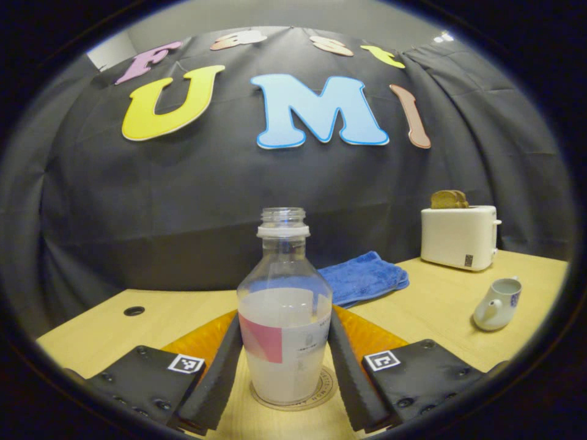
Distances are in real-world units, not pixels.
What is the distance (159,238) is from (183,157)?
25.5cm

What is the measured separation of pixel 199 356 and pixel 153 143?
1.948 feet

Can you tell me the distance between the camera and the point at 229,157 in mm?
458

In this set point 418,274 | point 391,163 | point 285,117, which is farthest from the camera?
point 391,163

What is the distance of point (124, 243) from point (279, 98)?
669 millimetres

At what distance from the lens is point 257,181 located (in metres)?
0.47

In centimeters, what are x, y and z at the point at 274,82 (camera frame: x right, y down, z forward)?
(-5.0, -49.6, 47.4)

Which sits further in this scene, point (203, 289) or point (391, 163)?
point (391, 163)

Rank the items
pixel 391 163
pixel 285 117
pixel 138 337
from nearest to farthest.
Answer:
pixel 138 337, pixel 285 117, pixel 391 163

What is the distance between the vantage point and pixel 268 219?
0.383 ft

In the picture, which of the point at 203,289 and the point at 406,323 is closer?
the point at 406,323

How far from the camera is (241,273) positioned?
475 millimetres

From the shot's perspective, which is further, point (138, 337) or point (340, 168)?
point (340, 168)

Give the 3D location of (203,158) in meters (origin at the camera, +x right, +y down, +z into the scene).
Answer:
(-0.231, -0.183, 0.445)

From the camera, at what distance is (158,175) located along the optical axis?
42.1 centimetres

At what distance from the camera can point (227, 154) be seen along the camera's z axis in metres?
0.46

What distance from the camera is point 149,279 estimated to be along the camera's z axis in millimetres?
428

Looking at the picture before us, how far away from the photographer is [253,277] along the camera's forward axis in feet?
0.37

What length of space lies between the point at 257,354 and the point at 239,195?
418 mm

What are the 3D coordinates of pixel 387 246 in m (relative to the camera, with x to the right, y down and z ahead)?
(0.293, 0.091, 0.550)

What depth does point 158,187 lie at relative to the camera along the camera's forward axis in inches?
16.64

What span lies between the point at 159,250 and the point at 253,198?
0.30m

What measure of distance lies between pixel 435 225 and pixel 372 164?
0.28 m
